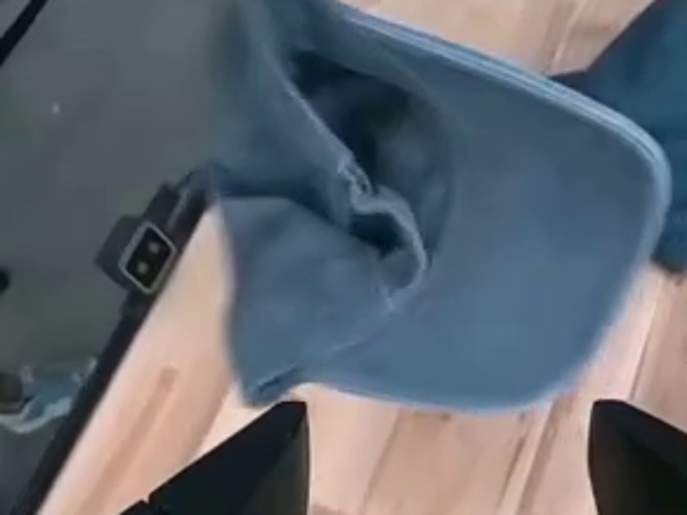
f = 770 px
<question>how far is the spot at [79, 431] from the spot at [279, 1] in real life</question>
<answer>408 millimeters</answer>
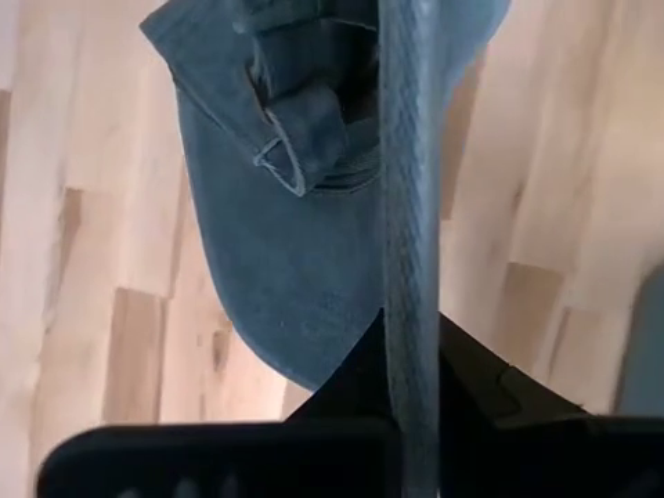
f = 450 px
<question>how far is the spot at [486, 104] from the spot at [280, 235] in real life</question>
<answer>186 millimeters</answer>
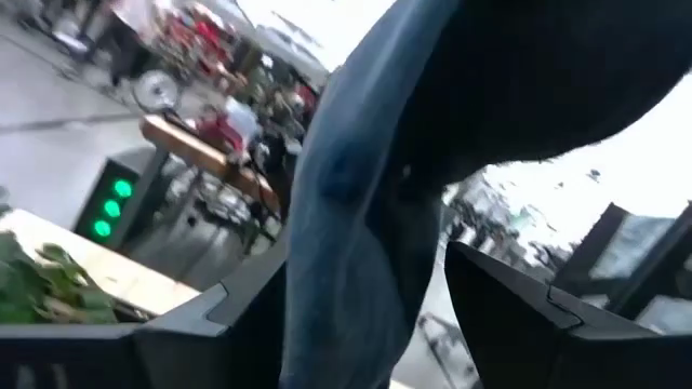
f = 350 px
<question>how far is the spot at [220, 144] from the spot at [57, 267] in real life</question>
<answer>1260 millimeters</answer>
